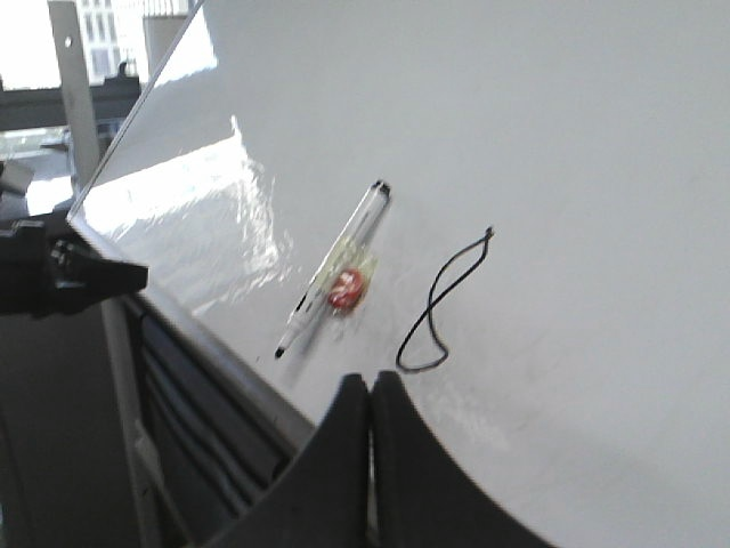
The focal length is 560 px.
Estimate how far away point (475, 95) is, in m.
0.386
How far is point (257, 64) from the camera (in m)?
0.628
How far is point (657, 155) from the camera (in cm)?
28.5
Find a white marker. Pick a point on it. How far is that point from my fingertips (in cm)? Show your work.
Where the fingertips would meet: pixel (372, 413), depth: about 11.7 cm
White marker: pixel (376, 199), depth: about 39.9 cm
Ahead = object depth - fingertip depth = 39.9 - 11.7 = 28.2 cm
Right of the fingertips: about 0.5 cm
Down from the fingertips: about -7.7 cm
Straight-line distance = sqrt(ahead^2 + right^2 + down^2) = sqrt(28.2^2 + 0.5^2 + (-7.7)^2) = 29.2 cm
